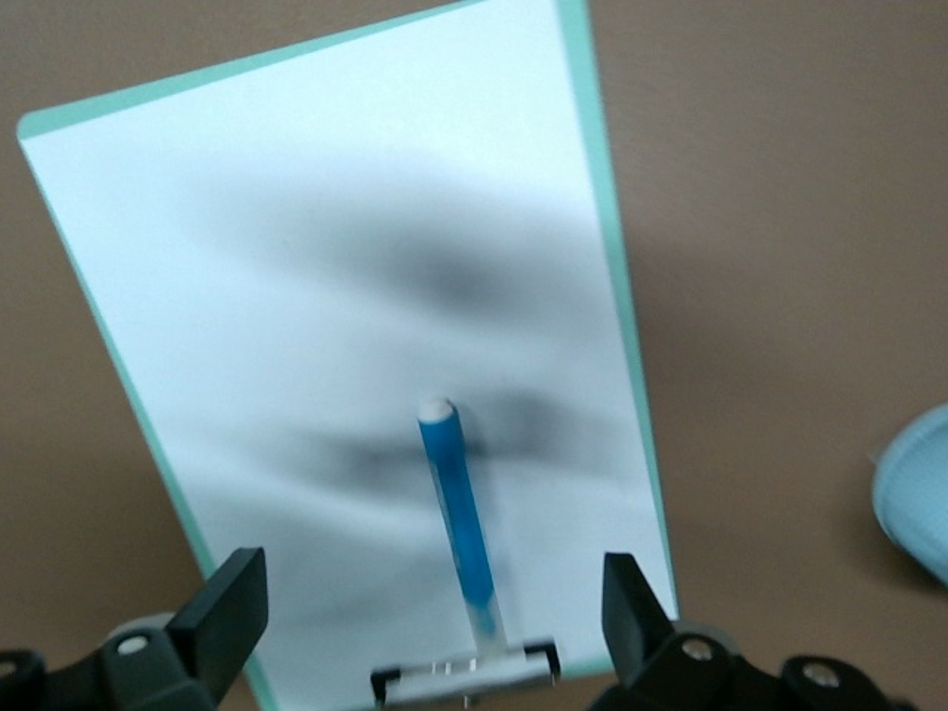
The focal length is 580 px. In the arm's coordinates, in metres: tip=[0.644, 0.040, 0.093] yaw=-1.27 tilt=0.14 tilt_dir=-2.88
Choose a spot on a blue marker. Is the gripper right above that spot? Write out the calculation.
Blue marker: pixel (439, 421)
Where the gripper would land: (451, 449)
Offset right in the image ~ -0.005 m
Offset up in the image ~ 0.013 m
Image right, in the arm's axes = (cos(yaw), sin(yaw)) = (cos(-1.27), sin(-1.27)) = (0.296, -0.955)
Image up, in the arm's axes = (-sin(yaw), cos(yaw)) = (0.955, 0.296)
Move = offset right * image right + offset up * image up = -0.005 * (0.296, -0.955) + 0.013 * (0.955, 0.296) = (0.011, 0.009) m
Target = tip + move = (0.644, 0.040) + (0.011, 0.009) = (0.655, 0.049) m
Length of the move = sqrt(0.011**2 + 0.009**2) = 0.014 m
Lined up (within 0.02 m)? 0.014 < 0.02, so yes
